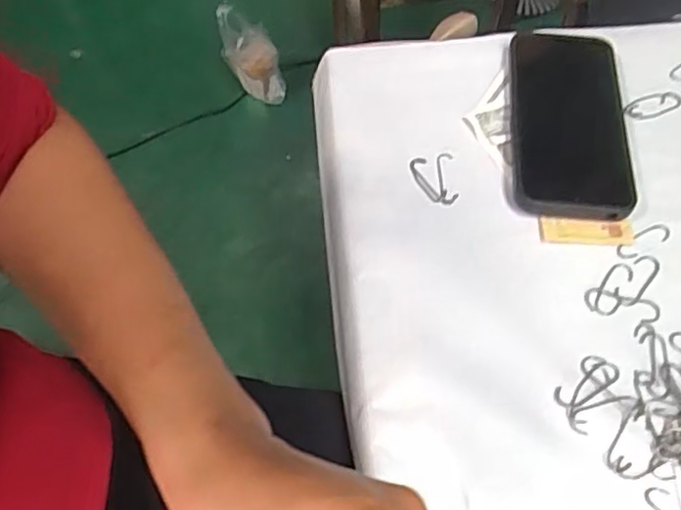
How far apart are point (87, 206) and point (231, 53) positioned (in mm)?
1315

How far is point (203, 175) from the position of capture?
1.60 m

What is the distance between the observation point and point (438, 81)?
0.51 meters

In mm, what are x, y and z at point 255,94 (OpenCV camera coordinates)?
(-213, -406, 1627)

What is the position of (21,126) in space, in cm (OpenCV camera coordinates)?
(-14.3, -5.8, 29.4)

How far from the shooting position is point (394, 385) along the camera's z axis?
14.63 inches

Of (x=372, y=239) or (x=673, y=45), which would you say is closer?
(x=372, y=239)

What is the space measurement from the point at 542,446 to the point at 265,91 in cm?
138.3

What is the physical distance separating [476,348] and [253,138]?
129.6 cm

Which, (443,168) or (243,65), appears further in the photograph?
(243,65)

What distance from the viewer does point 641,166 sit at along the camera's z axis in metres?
0.45

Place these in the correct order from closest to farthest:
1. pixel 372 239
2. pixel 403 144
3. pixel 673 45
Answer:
pixel 372 239 < pixel 403 144 < pixel 673 45

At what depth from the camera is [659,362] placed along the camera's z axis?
37.3 cm

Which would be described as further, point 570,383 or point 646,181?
point 646,181

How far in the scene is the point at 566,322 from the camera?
38.6 centimetres

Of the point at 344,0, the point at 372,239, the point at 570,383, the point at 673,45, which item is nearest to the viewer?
the point at 570,383

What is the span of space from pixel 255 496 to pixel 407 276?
0.23m

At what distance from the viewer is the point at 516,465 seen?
348mm

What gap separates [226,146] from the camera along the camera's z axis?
63.35 inches

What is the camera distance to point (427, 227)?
431 mm

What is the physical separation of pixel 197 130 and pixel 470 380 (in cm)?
139.1

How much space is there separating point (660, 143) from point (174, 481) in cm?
41.8

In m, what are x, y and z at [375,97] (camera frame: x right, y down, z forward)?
(0.028, -0.125, 0.506)
